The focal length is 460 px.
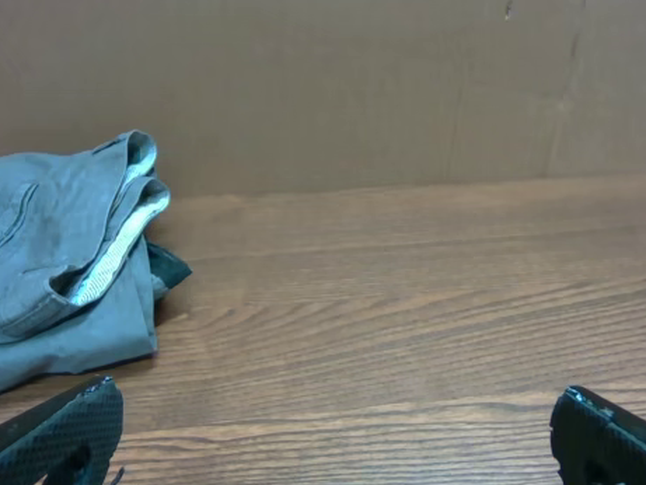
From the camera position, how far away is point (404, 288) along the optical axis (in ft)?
1.379

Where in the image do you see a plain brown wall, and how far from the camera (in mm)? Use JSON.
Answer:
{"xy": [380, 86], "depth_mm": 557}

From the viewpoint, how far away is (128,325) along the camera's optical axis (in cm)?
32.3

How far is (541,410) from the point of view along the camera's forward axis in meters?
0.296

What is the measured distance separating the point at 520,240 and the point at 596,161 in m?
0.257

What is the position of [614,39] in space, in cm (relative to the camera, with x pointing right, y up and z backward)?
(36.6, 25.4, -55.2)

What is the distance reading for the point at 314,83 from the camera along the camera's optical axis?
21.62 inches

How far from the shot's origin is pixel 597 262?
44.7 centimetres

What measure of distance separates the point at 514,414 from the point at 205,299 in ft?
0.885

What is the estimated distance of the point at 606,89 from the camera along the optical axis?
1.912ft

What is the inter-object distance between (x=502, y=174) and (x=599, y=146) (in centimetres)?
14.2

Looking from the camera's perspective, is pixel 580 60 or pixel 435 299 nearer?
pixel 435 299

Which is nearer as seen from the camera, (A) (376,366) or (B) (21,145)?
(A) (376,366)

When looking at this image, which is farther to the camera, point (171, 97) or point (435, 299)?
point (171, 97)

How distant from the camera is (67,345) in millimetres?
310

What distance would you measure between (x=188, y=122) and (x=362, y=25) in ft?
0.776

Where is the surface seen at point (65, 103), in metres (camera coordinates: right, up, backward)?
(-0.299, 0.162, -0.537)

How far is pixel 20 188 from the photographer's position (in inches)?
17.60
